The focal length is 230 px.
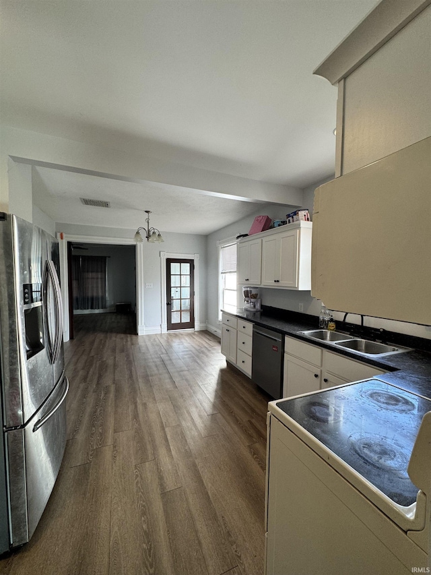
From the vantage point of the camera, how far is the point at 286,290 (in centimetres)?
349

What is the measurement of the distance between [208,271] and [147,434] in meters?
4.73

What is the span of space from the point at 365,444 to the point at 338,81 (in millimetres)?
1216

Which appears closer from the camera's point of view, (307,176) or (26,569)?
(26,569)

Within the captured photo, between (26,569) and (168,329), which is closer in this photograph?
(26,569)

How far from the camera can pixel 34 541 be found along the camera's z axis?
1.31 meters

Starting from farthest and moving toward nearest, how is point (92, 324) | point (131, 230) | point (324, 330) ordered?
point (92, 324) → point (131, 230) → point (324, 330)

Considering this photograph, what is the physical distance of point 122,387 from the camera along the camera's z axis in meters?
3.11

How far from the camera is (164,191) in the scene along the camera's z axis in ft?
10.6

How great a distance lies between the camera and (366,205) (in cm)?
56

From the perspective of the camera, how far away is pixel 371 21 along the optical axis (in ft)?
2.00

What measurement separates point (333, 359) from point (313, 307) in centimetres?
114

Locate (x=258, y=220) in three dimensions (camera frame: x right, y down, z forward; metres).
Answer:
(0.67, -1.05, 3.62)

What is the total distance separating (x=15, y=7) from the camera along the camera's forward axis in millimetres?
1089

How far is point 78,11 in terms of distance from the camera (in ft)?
3.59

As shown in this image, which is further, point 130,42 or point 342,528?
point 130,42

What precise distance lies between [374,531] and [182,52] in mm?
2140

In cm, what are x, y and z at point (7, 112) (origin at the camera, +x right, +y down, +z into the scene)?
(-156, -131, 176)

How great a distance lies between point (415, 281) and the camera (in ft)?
1.54

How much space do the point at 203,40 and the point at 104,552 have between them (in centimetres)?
277

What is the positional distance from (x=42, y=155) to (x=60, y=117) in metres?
0.41

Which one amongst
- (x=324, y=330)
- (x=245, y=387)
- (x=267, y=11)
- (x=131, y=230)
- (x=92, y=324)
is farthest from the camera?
(x=92, y=324)

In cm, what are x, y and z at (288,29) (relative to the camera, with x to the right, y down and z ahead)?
(37, -129, 117)
